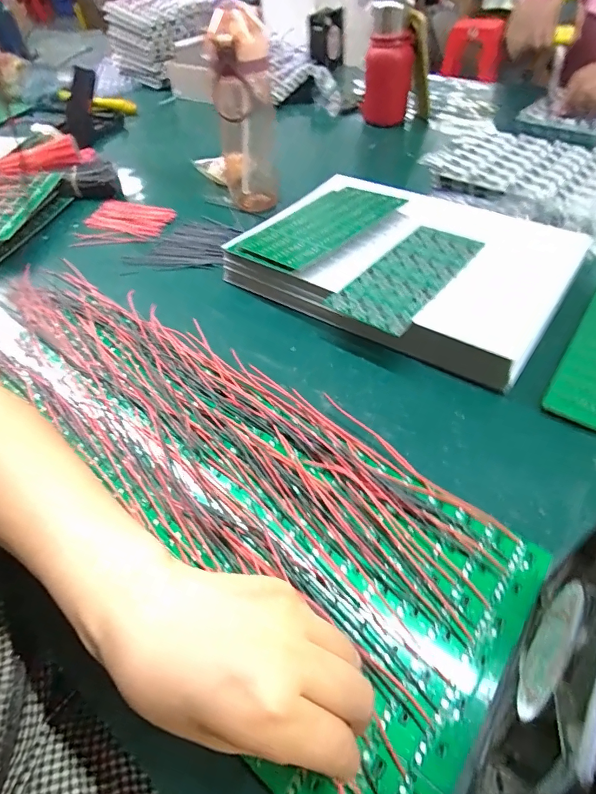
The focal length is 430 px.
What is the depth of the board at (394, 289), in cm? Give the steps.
Edges: (325, 302), (482, 245)
Real span ≈ 16.9 cm
Span in pixels = sqrt((482 - 325)^2 + (302 - 245)^2) = 167 px
Distance = focal length * real span / span in pixels = 430 * 16.9 / 167 = 43.5 cm
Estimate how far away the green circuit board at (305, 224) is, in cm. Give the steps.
Edges: (228, 249), (403, 199)
Real span ≈ 21.1 cm
Span in pixels = sqrt((403 - 228)^2 + (249 - 199)^2) = 182 px
Distance = focal length * real span / span in pixels = 430 * 21.1 / 182 = 49.9 cm
